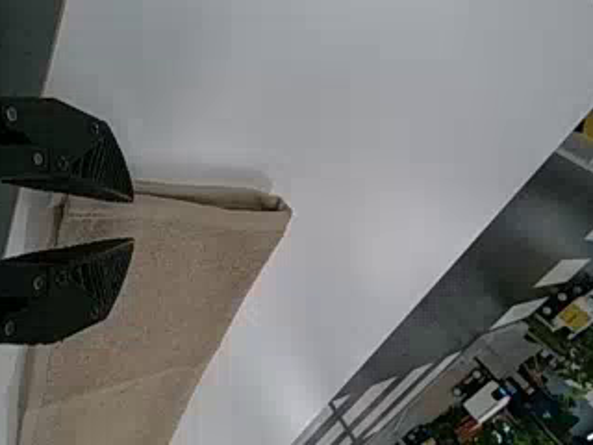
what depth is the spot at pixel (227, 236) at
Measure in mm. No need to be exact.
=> 324 mm
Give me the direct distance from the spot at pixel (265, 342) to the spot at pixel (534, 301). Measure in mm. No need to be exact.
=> 7582 mm
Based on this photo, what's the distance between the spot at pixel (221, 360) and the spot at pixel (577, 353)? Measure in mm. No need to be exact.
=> 9076 mm
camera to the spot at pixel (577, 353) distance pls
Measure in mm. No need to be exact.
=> 7595 mm
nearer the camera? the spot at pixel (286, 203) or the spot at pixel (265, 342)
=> the spot at pixel (286, 203)
